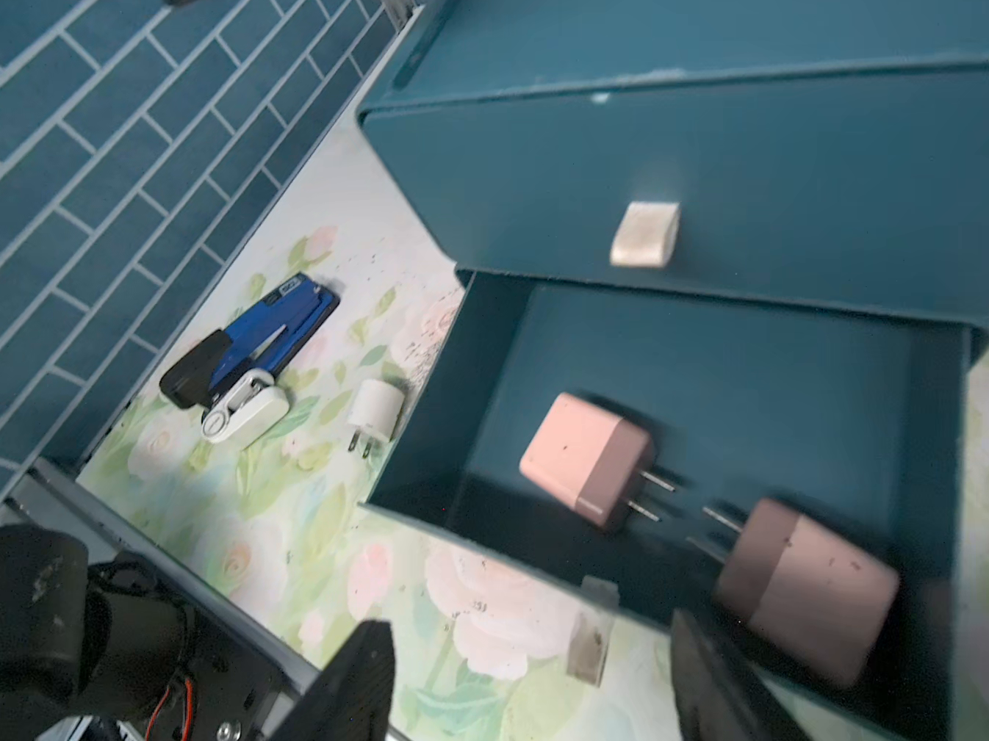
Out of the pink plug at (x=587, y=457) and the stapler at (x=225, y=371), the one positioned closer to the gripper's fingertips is the pink plug.
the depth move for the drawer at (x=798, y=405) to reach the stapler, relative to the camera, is farther
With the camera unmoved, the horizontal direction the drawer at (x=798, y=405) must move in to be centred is left.
